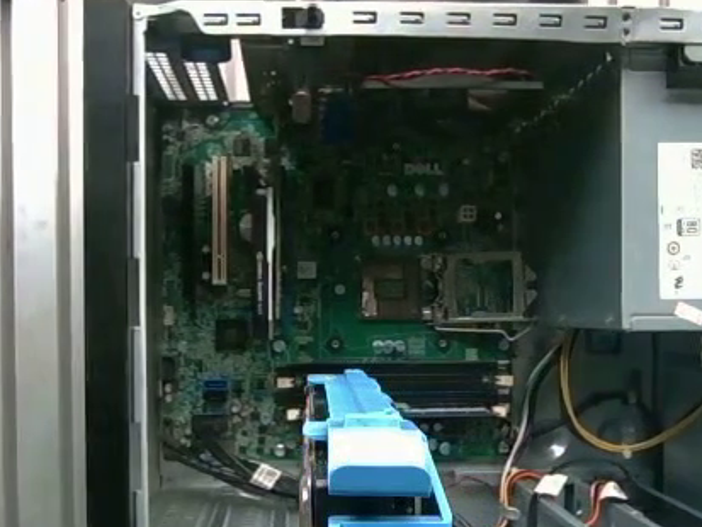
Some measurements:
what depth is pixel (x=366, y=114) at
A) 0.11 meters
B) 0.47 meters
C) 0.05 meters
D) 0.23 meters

B

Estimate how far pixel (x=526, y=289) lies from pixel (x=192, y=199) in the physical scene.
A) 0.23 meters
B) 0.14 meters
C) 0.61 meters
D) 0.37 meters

A

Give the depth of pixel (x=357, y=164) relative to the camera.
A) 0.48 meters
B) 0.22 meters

A

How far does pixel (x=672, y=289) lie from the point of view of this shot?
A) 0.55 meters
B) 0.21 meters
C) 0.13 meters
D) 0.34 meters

D

